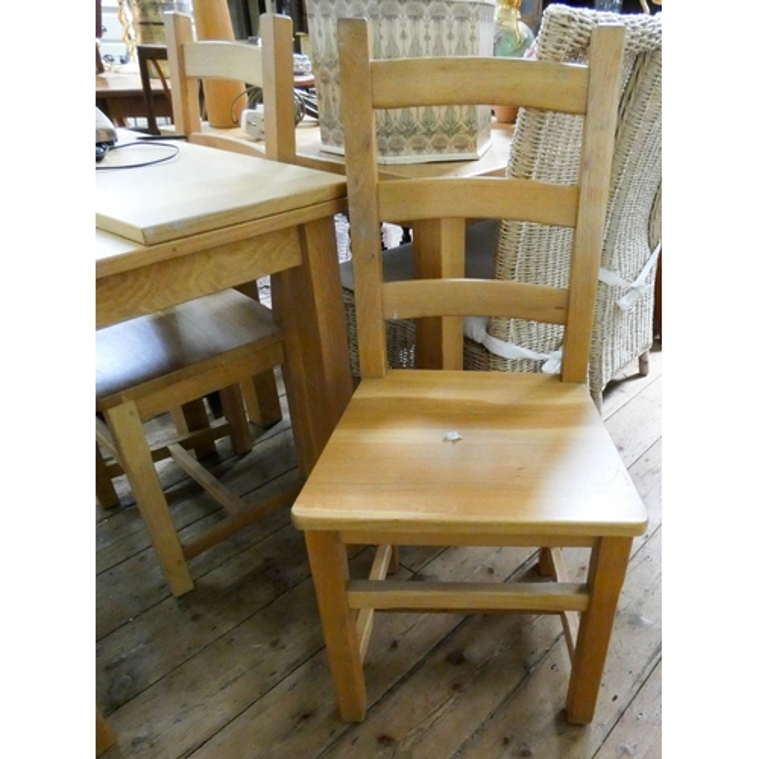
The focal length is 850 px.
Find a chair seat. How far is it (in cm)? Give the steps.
Location: (478, 471)
Opposite edges: (321, 459), (624, 468)
Size in the image = sqrt((624 - 321)^2 + (468 - 459)^2) = 303 px
Actual size ≈ 46.7 cm
Depth = focal length * actual size / size in the image = 850 * 46.7 / 303 = 131.0 cm
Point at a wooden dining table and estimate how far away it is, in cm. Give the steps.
Location: (226, 249)
Opposite edges: (111, 152), (351, 383)
Size in the image = sqrt((351 - 111)^2 + (383 - 152)^2) = 333 px
Actual size ≈ 55.2 cm
Depth = focal length * actual size / size in the image = 850 * 55.2 / 333 = 140.9 cm
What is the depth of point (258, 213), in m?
1.358
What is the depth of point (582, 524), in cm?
120.0
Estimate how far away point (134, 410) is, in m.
1.546
